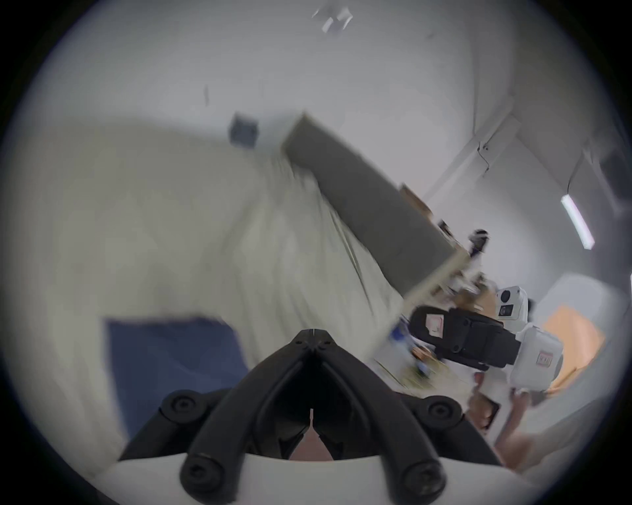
Find the distance between the surface at (459, 335) and the surface at (252, 146). Answer in centimetres. Leave out the unit.

133

Find the distance between the surface at (214, 162) and the surface at (407, 254). Answer in centimetres. Leave out the unit.

84

Find the distance between the surface at (384, 99) and the surface at (447, 208). Answer in centimetres. Leave out the unit.

483

Find how much deeper the surface at (252, 146) is than the surface at (459, 335) in this image. Answer in centimetres. Leave out the unit.

93

I want to know how far the surface at (214, 162) is from the camera. Answer in centimetres. Leave out the unit.

62

